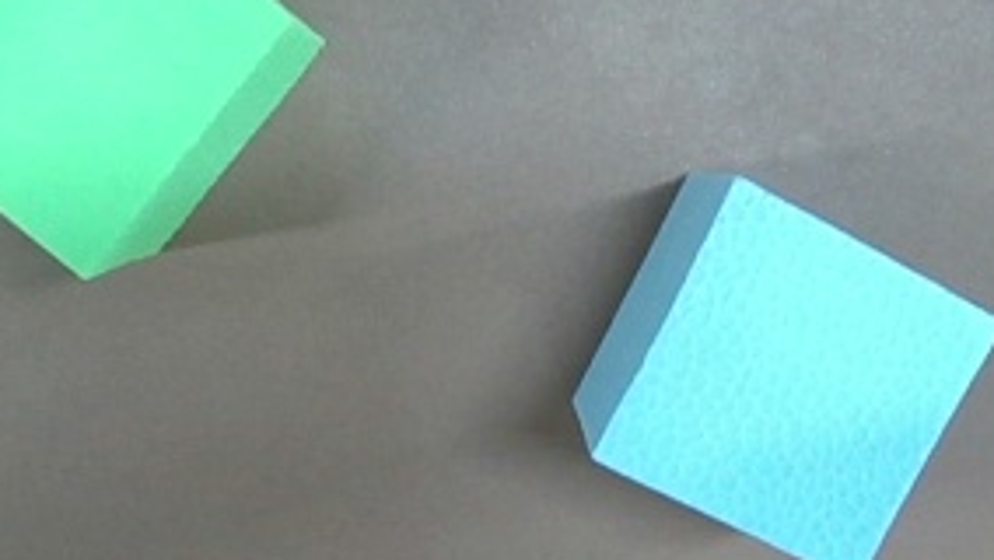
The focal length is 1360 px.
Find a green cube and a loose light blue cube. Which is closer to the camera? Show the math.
Green cube: pixel (54, 19), depth ~ 22.9 cm
Loose light blue cube: pixel (796, 379), depth ~ 25.9 cm
Depths: 22.9 < 25.9
Closer: green cube
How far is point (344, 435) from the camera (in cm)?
31.2
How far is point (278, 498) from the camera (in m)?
0.31
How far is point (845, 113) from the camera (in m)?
0.31
